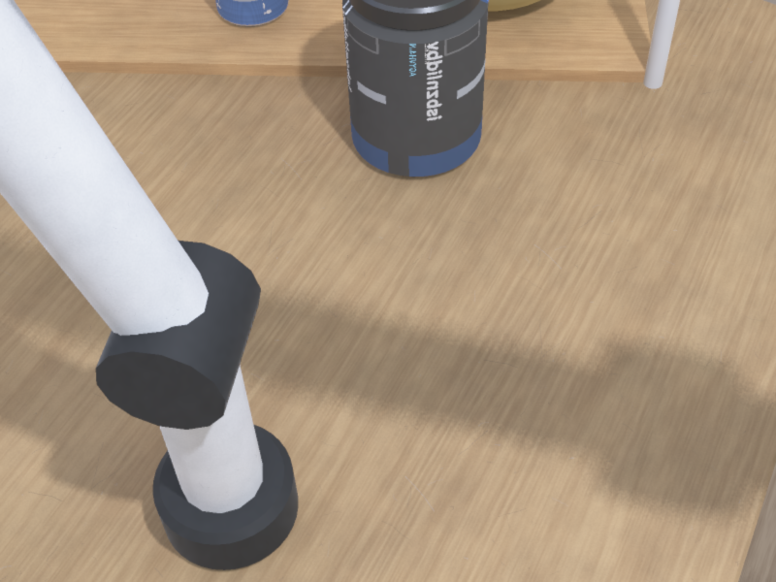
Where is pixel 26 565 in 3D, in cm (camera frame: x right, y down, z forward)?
(-17.9, 13.6, 53.7)

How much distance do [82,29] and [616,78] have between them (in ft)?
1.275

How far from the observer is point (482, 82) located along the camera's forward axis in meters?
0.675

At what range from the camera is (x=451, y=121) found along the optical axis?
0.667 meters

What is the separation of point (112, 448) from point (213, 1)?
1.260ft

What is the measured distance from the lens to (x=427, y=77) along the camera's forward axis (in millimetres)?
634

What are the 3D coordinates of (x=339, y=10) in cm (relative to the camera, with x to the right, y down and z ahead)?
(-3.6, -20.8, 80.4)

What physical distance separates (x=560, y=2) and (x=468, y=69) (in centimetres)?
19.4

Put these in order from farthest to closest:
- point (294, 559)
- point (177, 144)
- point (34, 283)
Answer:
point (177, 144)
point (34, 283)
point (294, 559)

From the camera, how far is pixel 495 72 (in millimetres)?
758

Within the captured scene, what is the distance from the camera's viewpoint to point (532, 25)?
0.786m

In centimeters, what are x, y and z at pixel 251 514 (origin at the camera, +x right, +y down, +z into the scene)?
(-6.4, 10.6, 51.2)

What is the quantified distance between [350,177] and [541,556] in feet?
0.938

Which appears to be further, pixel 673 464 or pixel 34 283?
pixel 34 283

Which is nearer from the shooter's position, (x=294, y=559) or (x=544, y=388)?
(x=294, y=559)

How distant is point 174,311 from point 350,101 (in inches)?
12.38

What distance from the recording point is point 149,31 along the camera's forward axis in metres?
0.794

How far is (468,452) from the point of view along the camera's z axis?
57.1cm

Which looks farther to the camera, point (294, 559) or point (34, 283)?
point (34, 283)

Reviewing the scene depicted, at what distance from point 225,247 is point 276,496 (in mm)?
201

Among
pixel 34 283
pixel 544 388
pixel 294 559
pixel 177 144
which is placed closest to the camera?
pixel 294 559

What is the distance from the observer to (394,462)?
1.865ft

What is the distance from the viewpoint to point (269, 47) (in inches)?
30.65
